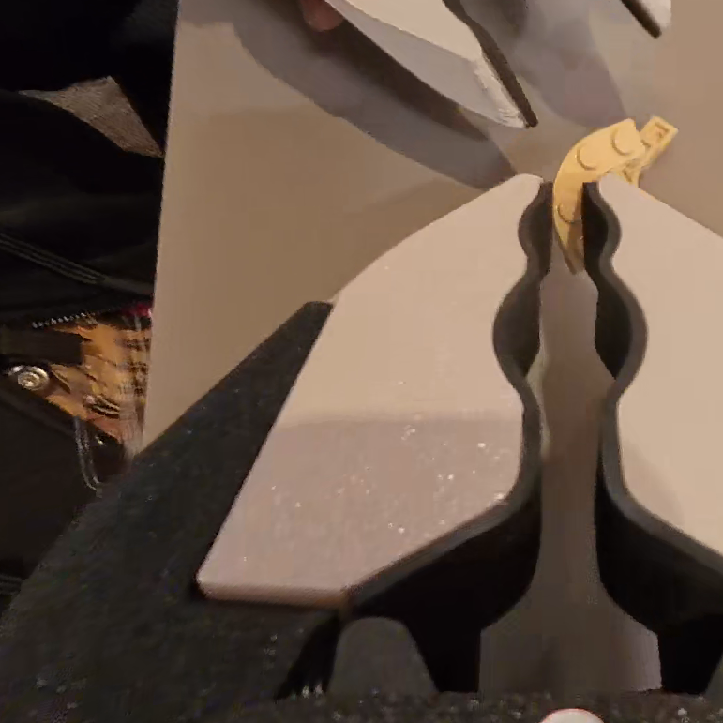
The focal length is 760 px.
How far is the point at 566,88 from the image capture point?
8.16 inches

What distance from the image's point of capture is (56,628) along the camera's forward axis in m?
0.073

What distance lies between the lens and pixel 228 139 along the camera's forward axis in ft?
0.760

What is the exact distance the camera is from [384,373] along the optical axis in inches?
3.49

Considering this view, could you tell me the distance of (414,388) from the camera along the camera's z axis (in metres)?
0.086

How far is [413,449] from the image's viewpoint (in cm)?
8.0

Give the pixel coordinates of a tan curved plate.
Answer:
(581, 182)
